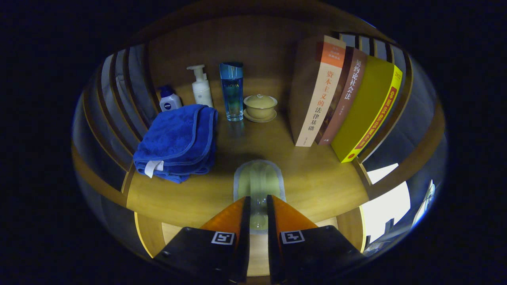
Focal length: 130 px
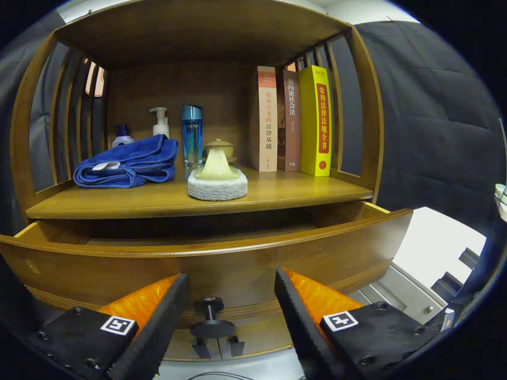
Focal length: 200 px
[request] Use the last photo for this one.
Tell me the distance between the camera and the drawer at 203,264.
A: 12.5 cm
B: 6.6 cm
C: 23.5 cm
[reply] A
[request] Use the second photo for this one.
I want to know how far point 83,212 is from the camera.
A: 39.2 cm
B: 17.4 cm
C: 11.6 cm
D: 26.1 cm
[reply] B
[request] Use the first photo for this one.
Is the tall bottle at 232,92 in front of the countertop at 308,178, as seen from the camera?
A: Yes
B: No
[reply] B
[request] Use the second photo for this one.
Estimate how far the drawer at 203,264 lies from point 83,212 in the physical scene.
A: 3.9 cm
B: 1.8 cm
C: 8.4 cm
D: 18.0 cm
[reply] D
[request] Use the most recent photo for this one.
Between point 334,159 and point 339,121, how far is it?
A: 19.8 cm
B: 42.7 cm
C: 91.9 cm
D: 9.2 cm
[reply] D
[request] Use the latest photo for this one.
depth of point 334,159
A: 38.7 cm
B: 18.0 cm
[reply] A
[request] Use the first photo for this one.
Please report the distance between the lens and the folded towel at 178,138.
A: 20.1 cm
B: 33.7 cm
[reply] A
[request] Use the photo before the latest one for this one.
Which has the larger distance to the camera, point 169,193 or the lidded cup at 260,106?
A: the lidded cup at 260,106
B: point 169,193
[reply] A
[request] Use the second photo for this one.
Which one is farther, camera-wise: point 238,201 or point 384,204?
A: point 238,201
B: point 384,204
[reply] B
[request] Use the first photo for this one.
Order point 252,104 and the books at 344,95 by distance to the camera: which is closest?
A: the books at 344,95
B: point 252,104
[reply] A
